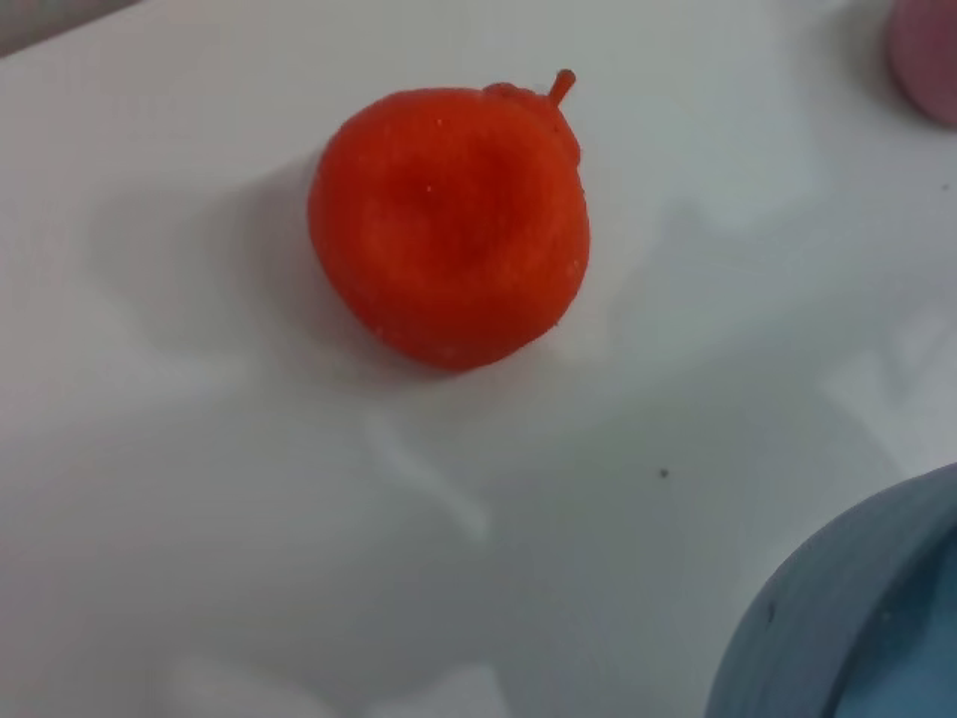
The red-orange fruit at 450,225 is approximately 79 millimetres in width.
